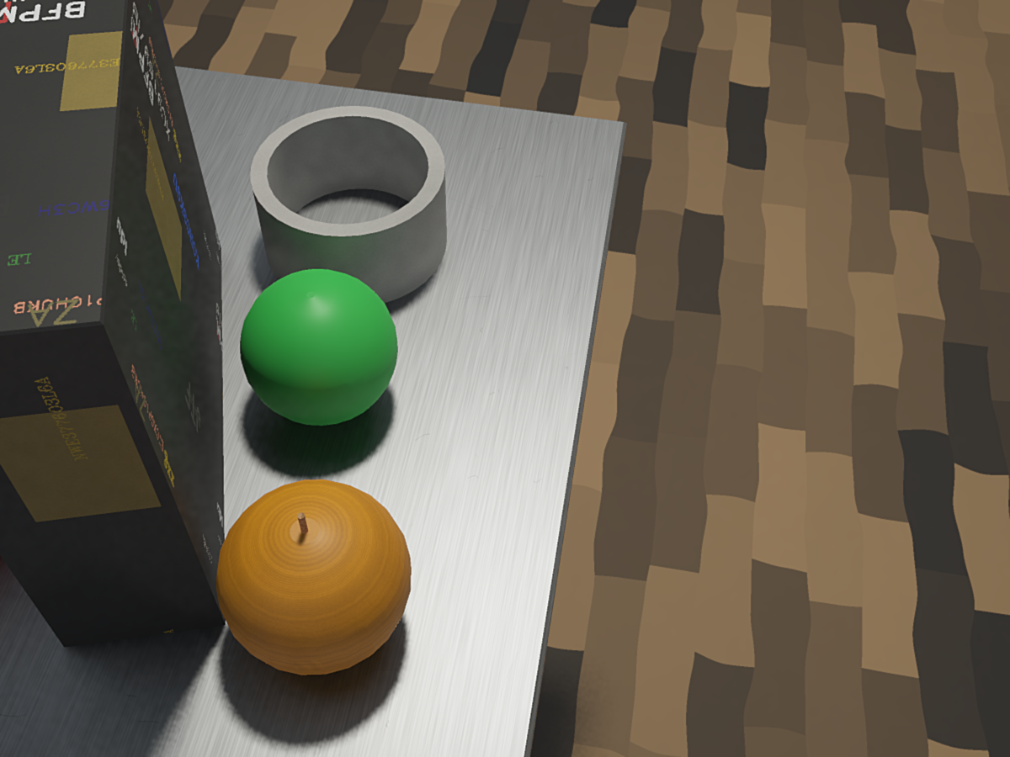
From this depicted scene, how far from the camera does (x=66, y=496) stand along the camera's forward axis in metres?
0.346

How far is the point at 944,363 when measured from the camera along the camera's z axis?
130.9cm

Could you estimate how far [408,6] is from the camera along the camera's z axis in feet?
5.676

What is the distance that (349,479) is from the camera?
473 millimetres

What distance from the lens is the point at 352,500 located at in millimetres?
397

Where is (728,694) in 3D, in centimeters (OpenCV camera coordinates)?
(21.3, 30.1, 105.4)

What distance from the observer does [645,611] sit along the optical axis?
1105 millimetres

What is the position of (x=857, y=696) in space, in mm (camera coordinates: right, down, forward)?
(336, 303, 1055)

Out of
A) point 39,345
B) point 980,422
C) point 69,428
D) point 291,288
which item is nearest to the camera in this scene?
point 39,345

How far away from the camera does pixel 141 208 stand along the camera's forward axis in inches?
14.12

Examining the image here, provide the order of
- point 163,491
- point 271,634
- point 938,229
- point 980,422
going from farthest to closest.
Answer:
point 938,229, point 980,422, point 271,634, point 163,491

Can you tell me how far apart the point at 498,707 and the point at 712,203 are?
114.9cm

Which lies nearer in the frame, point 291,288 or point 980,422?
point 291,288

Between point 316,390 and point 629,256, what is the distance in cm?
100.2

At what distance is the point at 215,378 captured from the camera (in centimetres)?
47.9

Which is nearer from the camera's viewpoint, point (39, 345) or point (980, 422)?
point (39, 345)

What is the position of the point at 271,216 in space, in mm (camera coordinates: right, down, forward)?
(-106, -74, 503)

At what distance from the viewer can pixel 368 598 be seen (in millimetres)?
382

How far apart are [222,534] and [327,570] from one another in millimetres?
91

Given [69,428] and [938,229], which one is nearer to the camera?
[69,428]

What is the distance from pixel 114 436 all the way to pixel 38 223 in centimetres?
6.5

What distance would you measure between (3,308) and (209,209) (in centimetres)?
24.3

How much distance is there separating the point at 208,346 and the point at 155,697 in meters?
0.144
